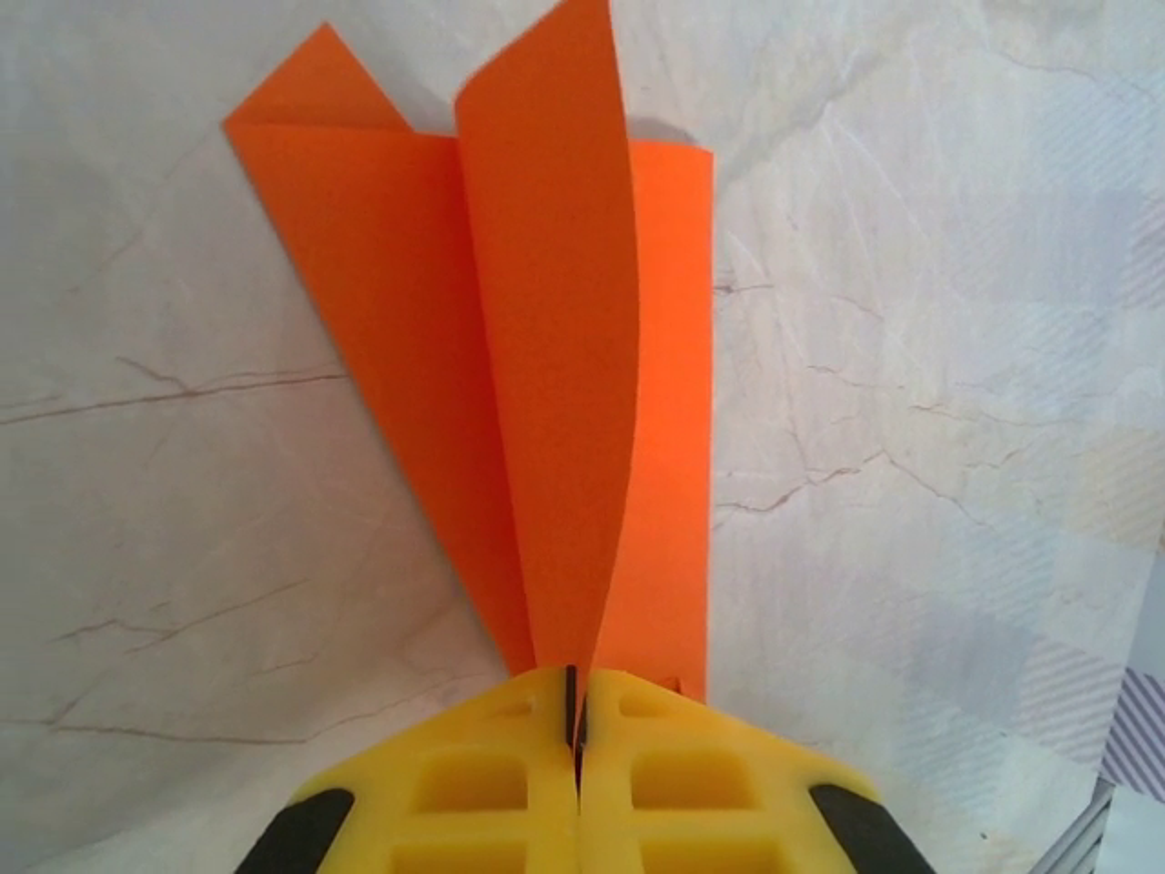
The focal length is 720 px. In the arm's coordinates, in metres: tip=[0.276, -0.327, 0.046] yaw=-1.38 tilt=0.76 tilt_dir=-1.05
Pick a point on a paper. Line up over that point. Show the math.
Paper: pixel (506, 274)
Spot straight below the gripper: (458, 632)
Offset right in the picture ≈ 0.001 m
Offset up in the picture ≈ 0.055 m
Picture right, in the arm's axes = (cos(yaw), sin(yaw)) = (cos(-1.38), sin(-1.38)) = (0.190, -0.982)
Picture up, in the arm's axes = (-sin(yaw), cos(yaw)) = (0.982, 0.190)
Move = offset right · picture right + offset up · picture up = 0.001 · (0.190, -0.982) + 0.055 · (0.982, 0.190) = (0.054, 0.009) m
New position = tip + move = (0.276, -0.327) + (0.054, 0.009) = (0.330, -0.318) m
Distance to move = √(0.054² + 0.009²) = 0.055 m
Lined up before the move (within 0.02 m)? 0.055 ≥ 0.02, so no
